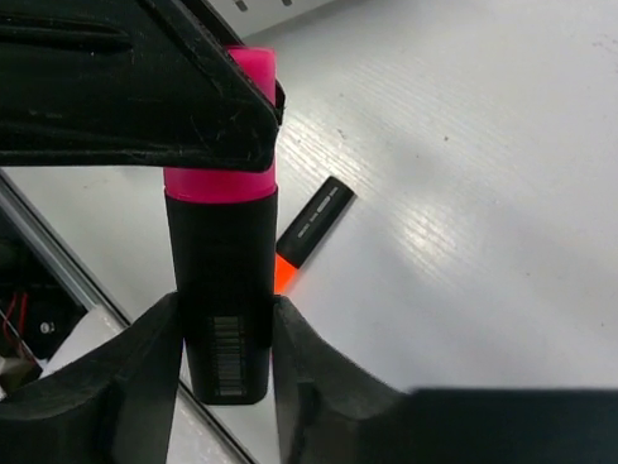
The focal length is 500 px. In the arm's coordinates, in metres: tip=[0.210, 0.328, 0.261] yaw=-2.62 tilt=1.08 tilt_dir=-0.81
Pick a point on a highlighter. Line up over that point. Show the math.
Highlighter: pixel (221, 211)
Spot straight below the gripper: (225, 306)
Gap right in the image: about 0.015 m
Gap up in the image: about 0.022 m
Image right, in the arm's axes = (cos(yaw), sin(yaw)) = (cos(-2.62), sin(-2.62)) = (-0.867, -0.498)
Image up, in the arm's axes = (-sin(yaw), cos(yaw)) = (0.498, -0.867)
Move = gap right * image right + gap up * image up = 0.015 * (-0.867, -0.498) + 0.022 * (0.498, -0.867) = (-0.002, -0.027) m
Target = tip + move = (0.210, 0.328) + (-0.002, -0.027) = (0.208, 0.301) m
Distance to move = sqrt((-0.002)^2 + (-0.027)^2) = 0.027 m
Lined up to begin with (within 0.02 m)? 0.027 >= 0.02, so no
